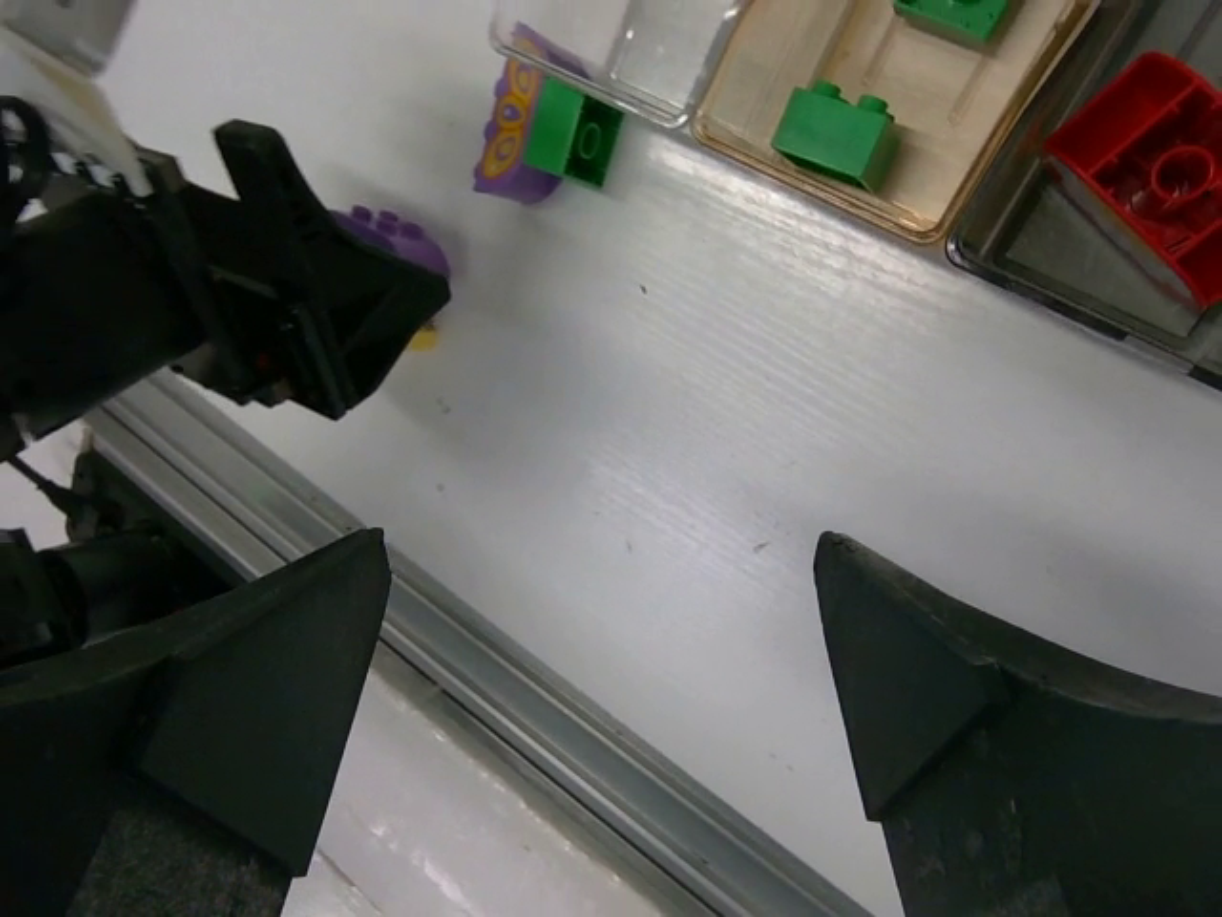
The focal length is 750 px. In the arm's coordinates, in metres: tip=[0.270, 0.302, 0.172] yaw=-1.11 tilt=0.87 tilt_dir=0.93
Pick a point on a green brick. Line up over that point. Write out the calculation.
Green brick: at (833, 138)
Spot straight below the gripper: (805, 461)
Error right in the image: about 0.015 m
Error up in the image: about 0.105 m
Image right, in the arm's axes = (cos(yaw), sin(yaw)) = (cos(-1.11), sin(-1.11)) = (0.445, -0.896)
Image up, in the arm's axes = (-sin(yaw), cos(yaw)) = (0.896, 0.445)
Move = error right * image right + error up * image up = 0.015 * (0.445, -0.896) + 0.105 * (0.896, 0.445) = (0.101, 0.033) m
New position = tip + move = (0.270, 0.302) + (0.101, 0.033) = (0.371, 0.335) m
Distance to move = sqrt(0.101^2 + 0.033^2) = 0.106 m
Lined up already (within 0.02 m)? 0.106 >= 0.02, so no
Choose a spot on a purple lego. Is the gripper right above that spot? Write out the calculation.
Purple lego: at (503, 176)
Spot straight below the gripper: (805, 461)
Error right in the image: about -0.111 m
Error up in the image: about 0.107 m
Image right, in the arm's axes = (cos(yaw), sin(yaw)) = (cos(-1.11), sin(-1.11)) = (0.445, -0.896)
Image up, in the arm's axes = (-sin(yaw), cos(yaw)) = (0.896, 0.445)
Move = error right * image right + error up * image up = -0.111 * (0.445, -0.896) + 0.107 * (0.896, 0.445) = (0.046, 0.147) m
New position = tip + move = (0.270, 0.302) + (0.046, 0.147) = (0.316, 0.449) m
Distance to move = sqrt(0.046^2 + 0.147^2) = 0.154 m
Lined up (within 0.02 m)? 0.154 >= 0.02, so no
